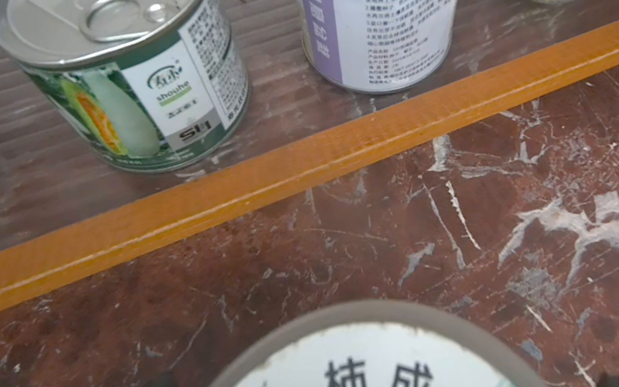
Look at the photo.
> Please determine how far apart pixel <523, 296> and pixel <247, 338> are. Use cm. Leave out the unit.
10.9
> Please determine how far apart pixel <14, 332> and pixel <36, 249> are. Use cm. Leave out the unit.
3.5
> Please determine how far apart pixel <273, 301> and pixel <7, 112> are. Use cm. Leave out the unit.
16.3
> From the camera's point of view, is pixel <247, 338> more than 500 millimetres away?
nope
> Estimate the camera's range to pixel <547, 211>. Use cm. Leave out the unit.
18.3
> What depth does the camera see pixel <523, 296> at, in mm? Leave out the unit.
170
